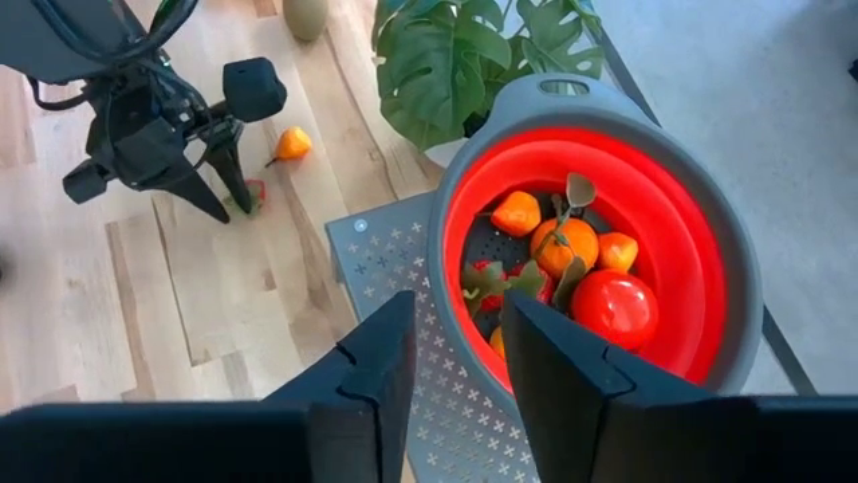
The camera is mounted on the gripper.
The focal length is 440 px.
If the red strawberry seen at (489, 303) should be pushed toward the small orange fruit seen at (618, 246), do the fingers go on its left or right side in the camera image?
a: right b: left
b
In the camera image, is it false that the red strawberry seen at (489, 303) isn't on the small orange fruit seen at (618, 246)'s left?
a: yes b: no
a
